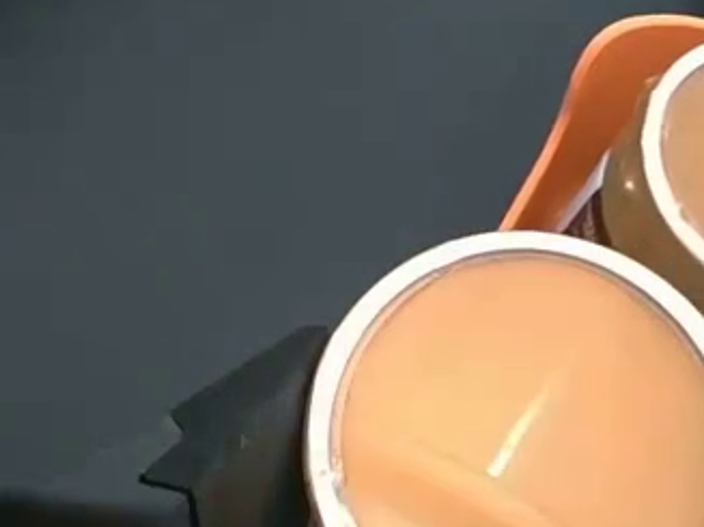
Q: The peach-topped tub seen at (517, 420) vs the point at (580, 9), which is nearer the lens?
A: the peach-topped tub seen at (517, 420)
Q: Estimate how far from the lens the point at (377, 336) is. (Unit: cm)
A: 9.3 cm
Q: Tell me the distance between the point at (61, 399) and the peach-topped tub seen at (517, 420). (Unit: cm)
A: 18.2 cm
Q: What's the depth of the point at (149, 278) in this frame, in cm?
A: 24.3 cm
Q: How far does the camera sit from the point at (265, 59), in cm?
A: 27.0 cm
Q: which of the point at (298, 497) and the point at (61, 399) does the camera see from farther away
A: the point at (61, 399)
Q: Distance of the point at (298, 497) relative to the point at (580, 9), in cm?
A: 25.1 cm
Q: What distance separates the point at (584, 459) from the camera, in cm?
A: 8.5 cm
